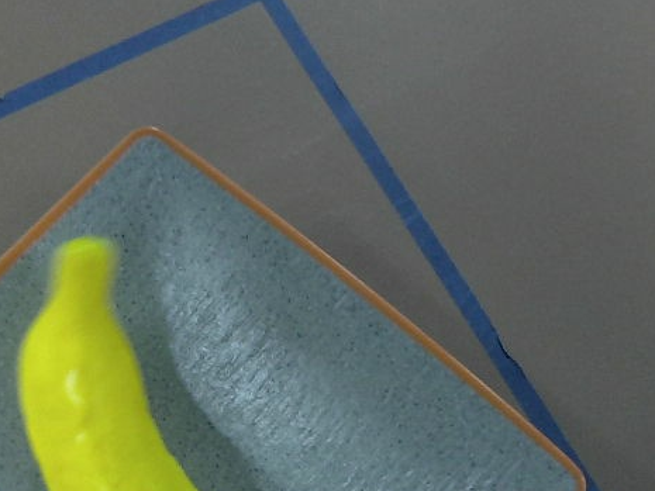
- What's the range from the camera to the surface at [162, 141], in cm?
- ~24.1 centimetres.
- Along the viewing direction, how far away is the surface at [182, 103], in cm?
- ~31.7 centimetres.
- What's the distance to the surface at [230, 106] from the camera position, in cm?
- ~31.9 centimetres.
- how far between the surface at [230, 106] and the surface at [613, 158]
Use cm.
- ~19.5 centimetres.
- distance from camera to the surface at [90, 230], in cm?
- ~23.9 centimetres.
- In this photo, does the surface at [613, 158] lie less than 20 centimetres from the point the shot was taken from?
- No.
